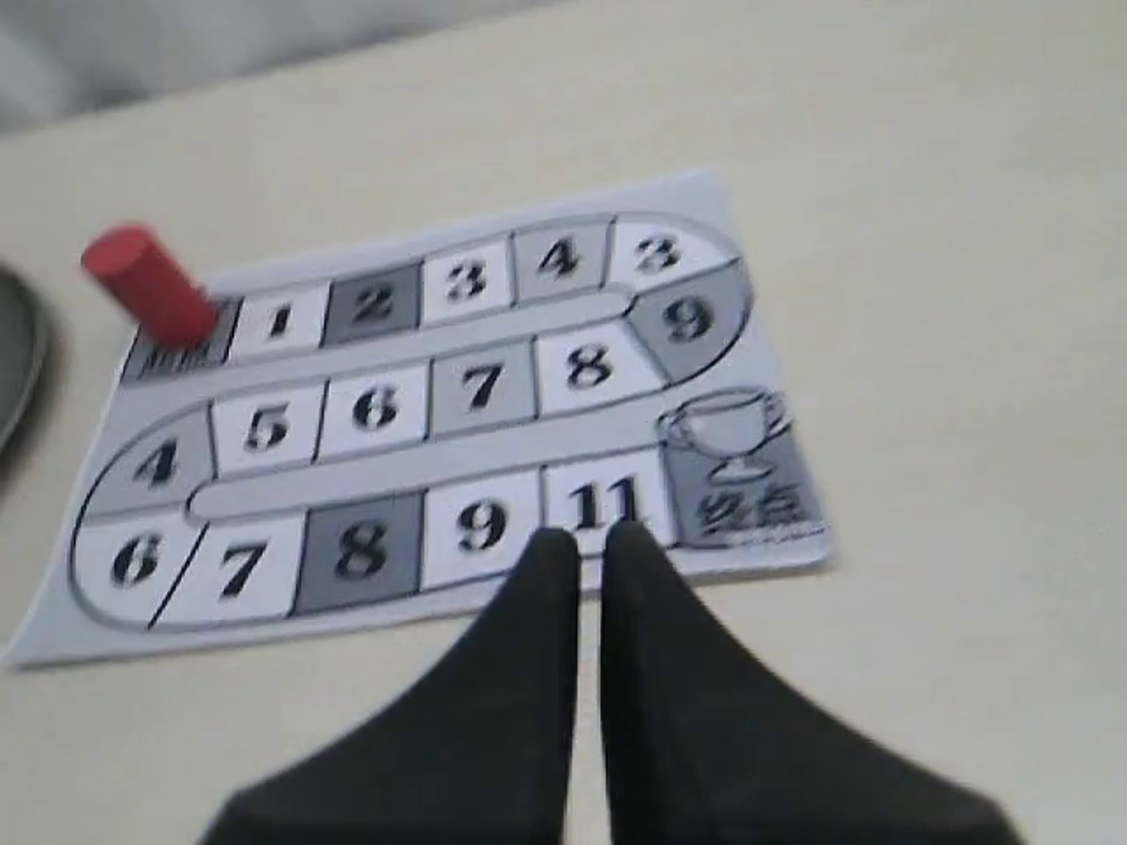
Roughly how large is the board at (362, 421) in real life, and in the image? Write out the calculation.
Physical size ≈ 29.4 cm
Edge pixels: (89, 458), (777, 366)
Size in pixels = √((777 - 89)² + (458 - 366)²) = 694 px
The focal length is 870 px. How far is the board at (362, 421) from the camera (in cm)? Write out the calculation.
Depth = focal length · physical size / size in pixels = 870 · 29.4 / 694 = 36.9 cm
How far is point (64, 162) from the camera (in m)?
0.565
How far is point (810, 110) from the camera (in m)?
0.439
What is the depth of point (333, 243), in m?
0.446
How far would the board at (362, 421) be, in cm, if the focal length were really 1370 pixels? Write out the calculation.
Depth = focal length · physical size / size in pixels = 1370 · 29.4 / 694 = 58.0 cm
